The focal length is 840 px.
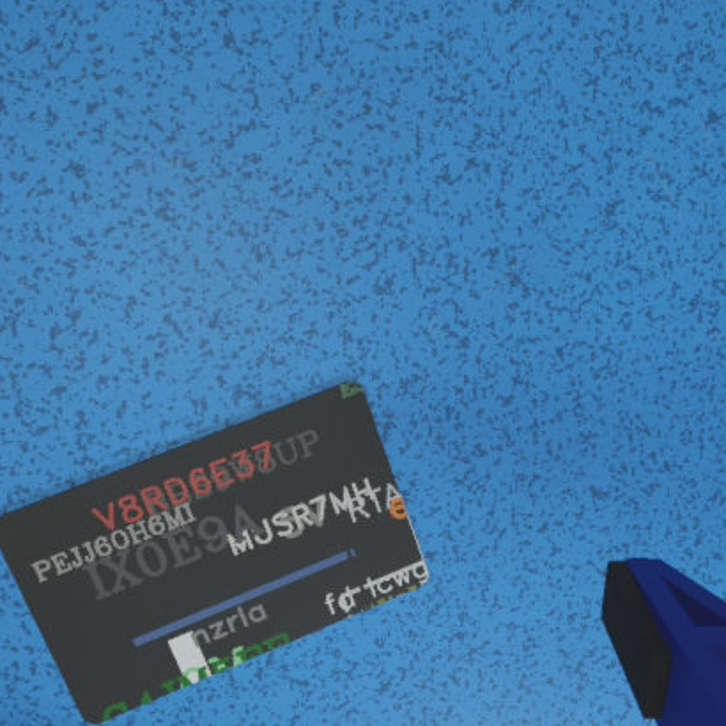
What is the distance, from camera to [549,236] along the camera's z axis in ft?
0.64

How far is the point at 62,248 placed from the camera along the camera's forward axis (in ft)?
0.57

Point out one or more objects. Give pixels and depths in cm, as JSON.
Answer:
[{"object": "card", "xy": [213, 551], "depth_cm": 18.9}]

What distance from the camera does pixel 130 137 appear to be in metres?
0.17

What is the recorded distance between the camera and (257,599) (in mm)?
193

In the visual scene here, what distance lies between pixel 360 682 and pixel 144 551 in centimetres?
6.2

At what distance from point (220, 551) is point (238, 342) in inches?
1.89

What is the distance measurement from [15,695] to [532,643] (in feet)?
0.40

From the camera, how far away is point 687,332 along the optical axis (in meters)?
0.20

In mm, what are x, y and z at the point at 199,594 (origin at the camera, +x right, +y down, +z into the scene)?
(-37, 53, 190)

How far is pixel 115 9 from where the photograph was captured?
0.17 meters

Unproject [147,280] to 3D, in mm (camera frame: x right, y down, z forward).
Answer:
(-46, -17, 178)

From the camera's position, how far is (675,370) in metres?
0.21

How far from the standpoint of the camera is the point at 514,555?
0.20 m
